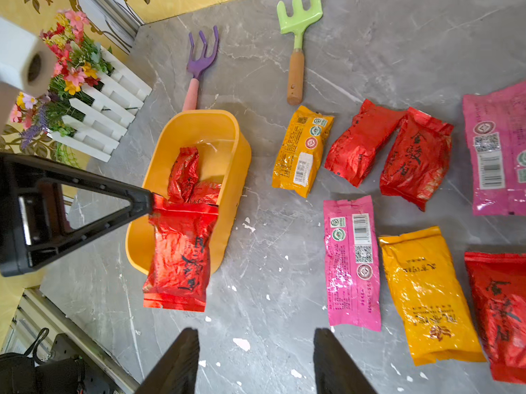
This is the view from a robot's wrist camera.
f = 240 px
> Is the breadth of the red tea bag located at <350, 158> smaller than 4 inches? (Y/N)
Y
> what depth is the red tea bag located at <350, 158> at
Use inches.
Close to 11.5 inches.
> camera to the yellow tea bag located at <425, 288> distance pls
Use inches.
8.6 inches from the camera.
